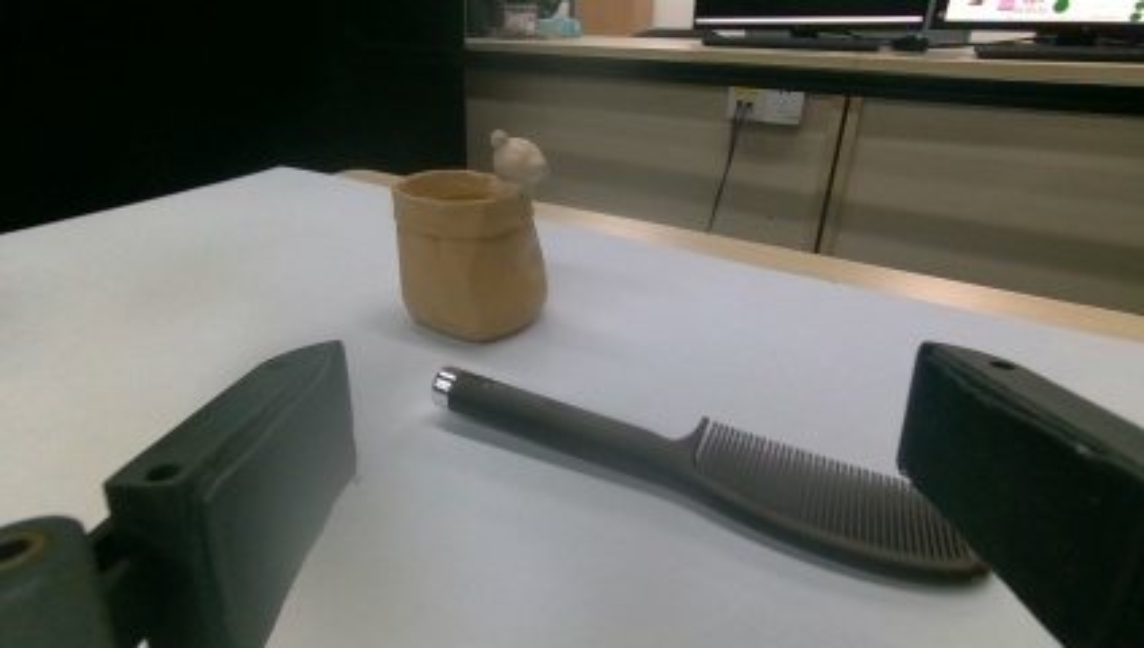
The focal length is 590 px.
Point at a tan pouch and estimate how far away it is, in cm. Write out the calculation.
Pixel: (473, 282)
Opposite edges: (401, 260), (538, 247)
Span in the image = sqrt((538 - 401)**2 + (260 - 247)**2) = 138 px
Physical span ~ 7.4 cm
Distance from the camera = focal length * physical span / span in the image = 590 * 7.4 / 138 = 31.6 cm
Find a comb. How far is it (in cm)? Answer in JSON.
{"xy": [843, 511], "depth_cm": 20.8}
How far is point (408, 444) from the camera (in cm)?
24.9
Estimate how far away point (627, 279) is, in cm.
39.8
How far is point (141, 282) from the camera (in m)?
0.39
